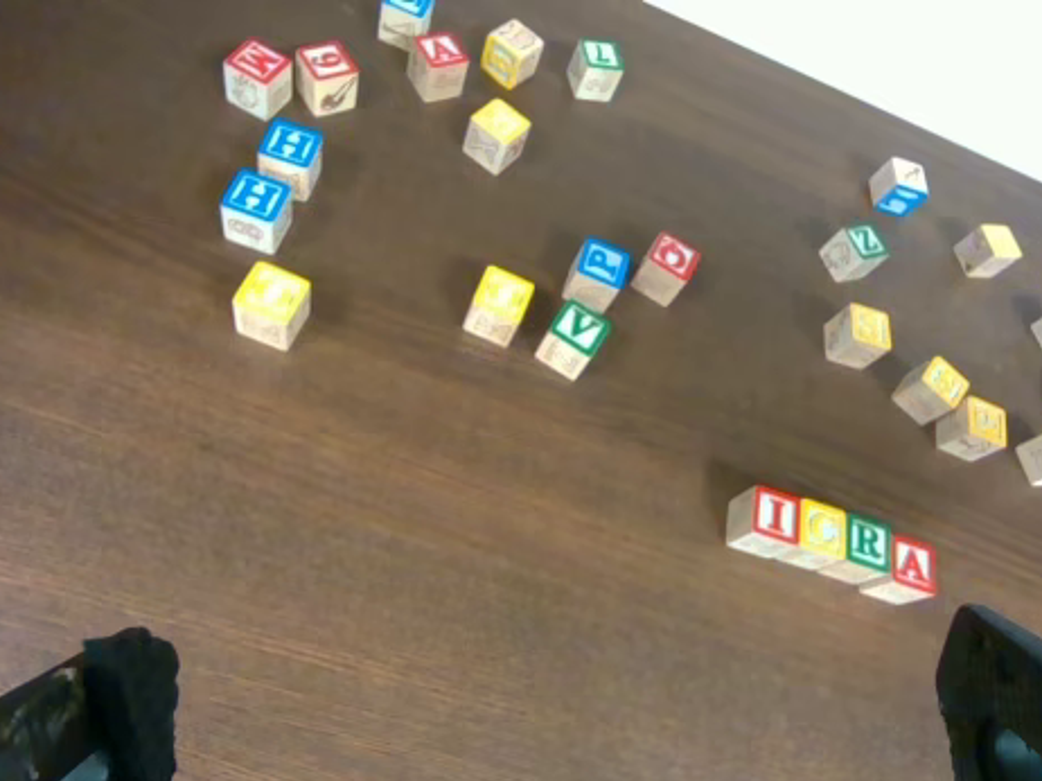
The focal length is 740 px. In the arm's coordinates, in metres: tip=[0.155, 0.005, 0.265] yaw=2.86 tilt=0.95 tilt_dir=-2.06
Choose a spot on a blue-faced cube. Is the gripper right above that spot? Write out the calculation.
Blue-faced cube: pixel (255, 211)
Where the gripper would land: (360, 738)
Gap right in the image: about -0.089 m
Gap up in the image: about 0.261 m
Image right, in the arm's axes = (cos(yaw), sin(yaw)) = (cos(2.86), sin(2.86)) = (-0.961, 0.278)
Image up, in the arm's axes = (-sin(yaw), cos(yaw)) = (-0.278, -0.961)
Move = gap right * image right + gap up * image up = -0.089 * (-0.961, 0.278) + 0.261 * (-0.278, -0.961) = (0.013, -0.276) m
Target = tip + move = (0.155, 0.005) + (0.013, -0.276) = (0.168, -0.271) m
Length of the move = sqrt(0.013^2 + (-0.276)^2) = 0.276 m
Lined up (within 0.02 m)? 0.276 >= 0.02, so no
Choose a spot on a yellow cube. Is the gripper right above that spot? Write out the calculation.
Yellow cube: pixel (506, 292)
Where the gripper would land: (360, 738)
Gap right in the image: about 0.054 m
Gap up in the image: about 0.234 m
Image right, in the arm's axes = (cos(yaw), sin(yaw)) = (cos(2.86), sin(2.86)) = (-0.961, 0.278)
Image up, in the arm's axes = (-sin(yaw), cos(yaw)) = (-0.278, -0.961)
Move = gap right * image right + gap up * image up = 0.054 * (-0.961, 0.278) + 0.234 * (-0.278, -0.961) = (-0.117, -0.210) m
Target = tip + move = (0.155, 0.005) + (-0.117, -0.210) = (0.038, -0.205) m
Length of the move = sqrt((-0.117)^2 + (-0.210)^2) = 0.240 m
Lined up (within 0.02 m)? 0.240 >= 0.02, so no
